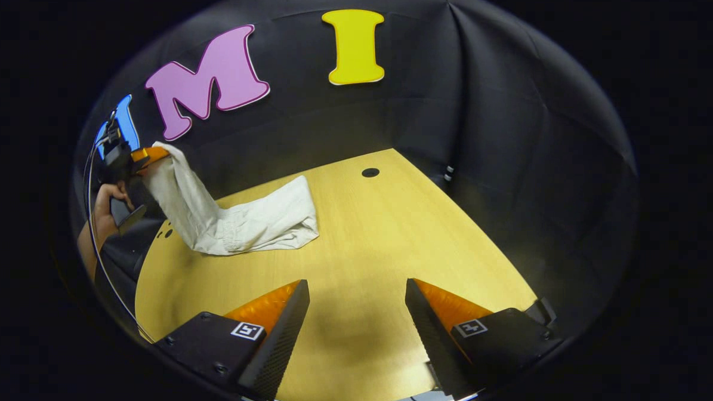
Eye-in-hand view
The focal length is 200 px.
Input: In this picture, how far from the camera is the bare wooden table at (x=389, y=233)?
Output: Roughly 0.38 metres
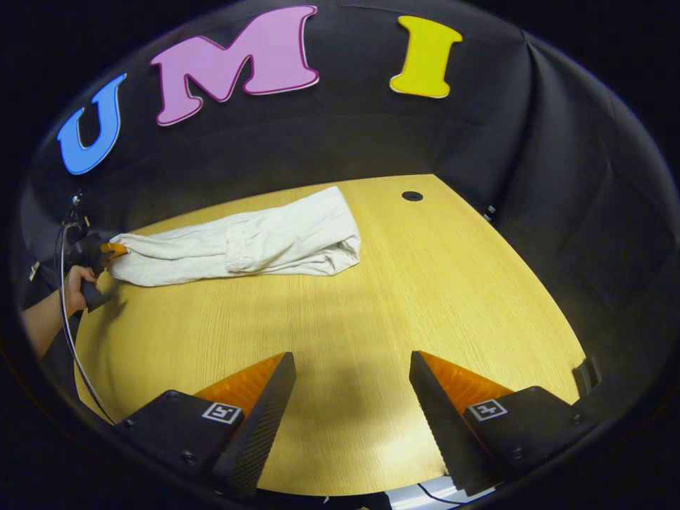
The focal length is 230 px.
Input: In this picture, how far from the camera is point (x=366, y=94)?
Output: Roughly 0.38 metres
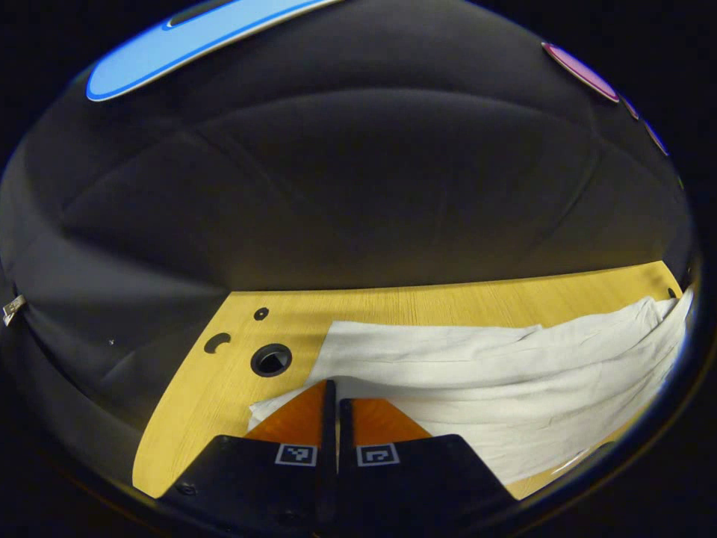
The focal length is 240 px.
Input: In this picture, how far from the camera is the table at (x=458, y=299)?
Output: Roughly 0.28 metres
